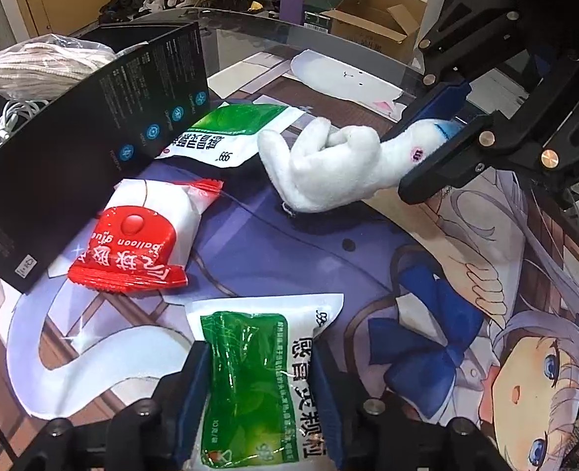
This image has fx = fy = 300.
How far does the surface at (370, 242) lie from the point of view of this shot? Roughly is fine. Write numbers in words.
Answer:
Sixteen centimetres.
Okay, how far behind the surface at (280, 328) does the surface at (320, 75) sit? Roughly is fine. Write numbers in words.
Answer:
Fourteen centimetres.
Which one is more in the foreground, the surface at (405, 284) or the surface at (380, 432)?
Answer:
The surface at (380, 432).
